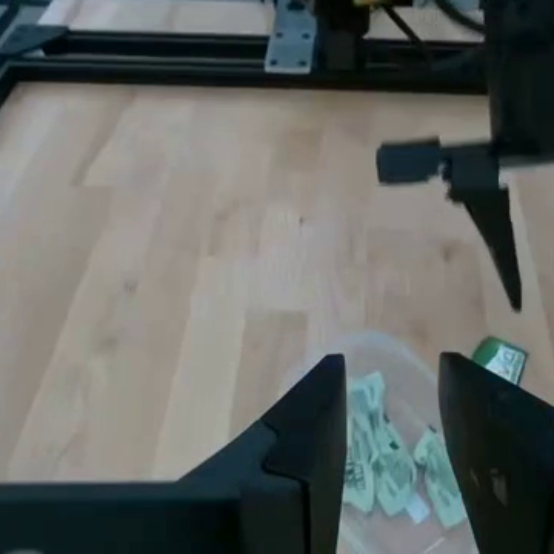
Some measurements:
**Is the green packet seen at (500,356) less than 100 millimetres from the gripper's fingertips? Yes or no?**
No.

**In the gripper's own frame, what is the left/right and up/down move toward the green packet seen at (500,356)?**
106 millimetres to the right; 122 millimetres down.

